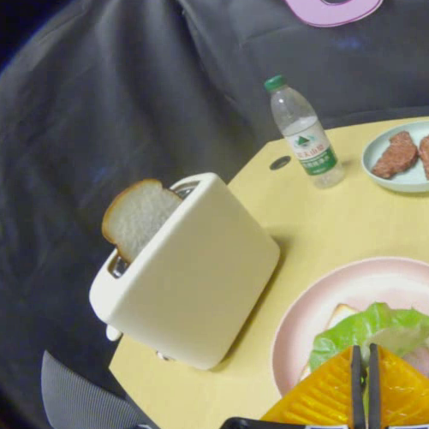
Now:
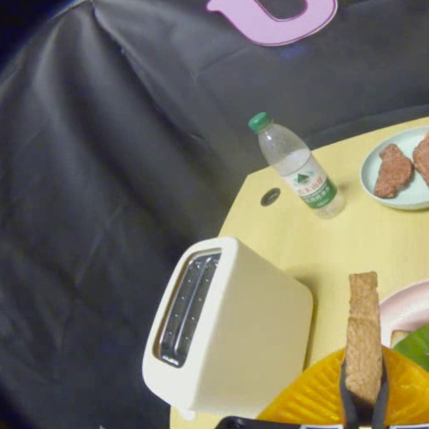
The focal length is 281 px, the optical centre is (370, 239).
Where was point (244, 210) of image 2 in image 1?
[253, 171]
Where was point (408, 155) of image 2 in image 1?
[416, 143]
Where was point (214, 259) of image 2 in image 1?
[190, 190]
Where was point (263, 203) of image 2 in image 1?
[271, 167]
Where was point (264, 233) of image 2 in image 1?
[261, 192]
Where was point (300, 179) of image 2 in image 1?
[301, 142]
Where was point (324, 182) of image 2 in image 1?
[324, 151]
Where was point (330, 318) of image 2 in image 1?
[290, 280]
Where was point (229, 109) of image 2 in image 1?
[266, 78]
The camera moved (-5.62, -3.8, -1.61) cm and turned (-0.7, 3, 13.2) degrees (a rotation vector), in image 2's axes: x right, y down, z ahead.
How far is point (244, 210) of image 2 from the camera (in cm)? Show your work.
Same point in image 1: (253, 171)
Lens distortion: too large to triangulate
Estimated depth: about 65.4 cm
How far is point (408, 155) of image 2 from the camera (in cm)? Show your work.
Same point in image 1: (416, 143)
Lens distortion: too large to triangulate
Estimated depth: about 50.3 cm
